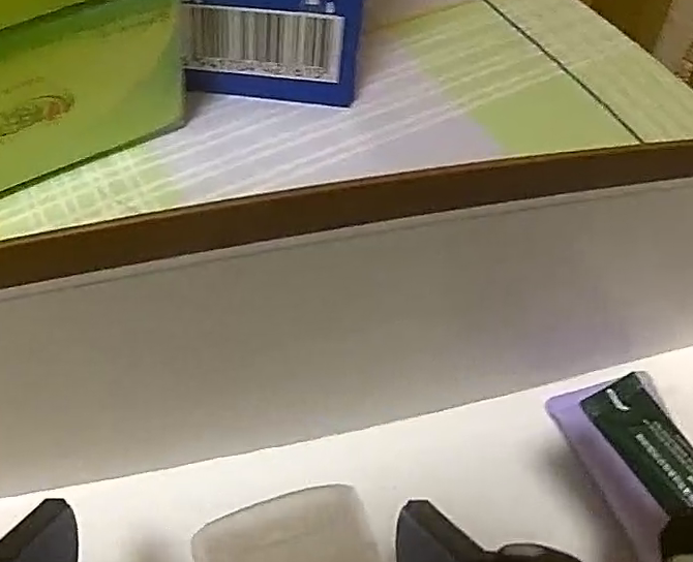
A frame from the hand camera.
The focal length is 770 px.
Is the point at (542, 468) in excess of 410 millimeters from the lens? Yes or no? No
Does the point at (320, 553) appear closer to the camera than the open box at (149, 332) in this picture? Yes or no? No
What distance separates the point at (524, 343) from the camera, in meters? 0.234
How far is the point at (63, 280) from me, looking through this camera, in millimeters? 149
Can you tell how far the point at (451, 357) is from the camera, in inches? 8.9
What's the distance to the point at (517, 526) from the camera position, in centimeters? 23.5
